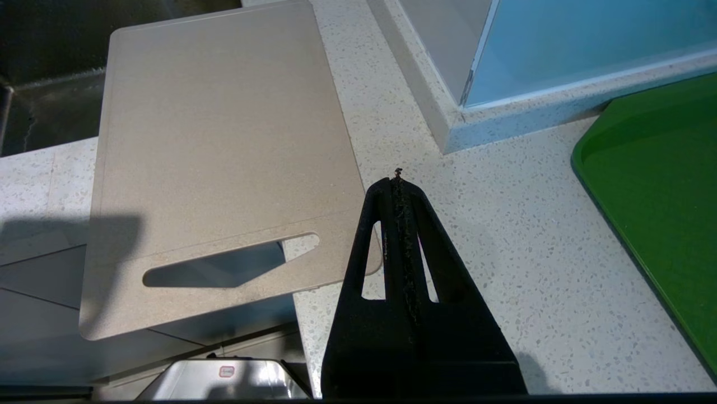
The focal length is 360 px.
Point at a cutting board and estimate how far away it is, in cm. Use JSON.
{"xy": [218, 139], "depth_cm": 38.3}
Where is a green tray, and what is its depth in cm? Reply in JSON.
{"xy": [655, 184], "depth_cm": 35.4}
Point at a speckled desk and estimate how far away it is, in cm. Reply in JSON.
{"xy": [492, 235], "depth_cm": 33.1}
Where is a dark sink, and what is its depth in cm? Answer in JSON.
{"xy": [51, 112], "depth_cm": 69.5}
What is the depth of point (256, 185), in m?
0.354
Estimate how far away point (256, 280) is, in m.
0.301
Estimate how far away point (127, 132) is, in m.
0.394
